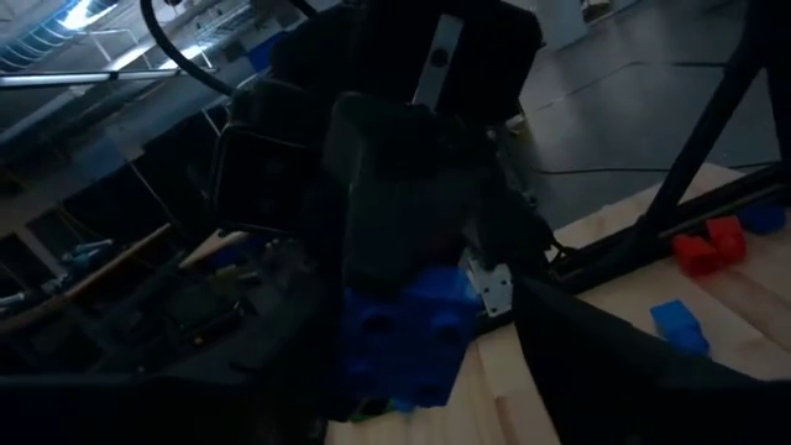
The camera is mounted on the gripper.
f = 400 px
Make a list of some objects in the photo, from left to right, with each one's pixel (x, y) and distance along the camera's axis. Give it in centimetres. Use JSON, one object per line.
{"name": "red toy block", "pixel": [693, 255], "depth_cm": 48.3}
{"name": "red toy block", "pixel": [726, 234], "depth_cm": 48.3}

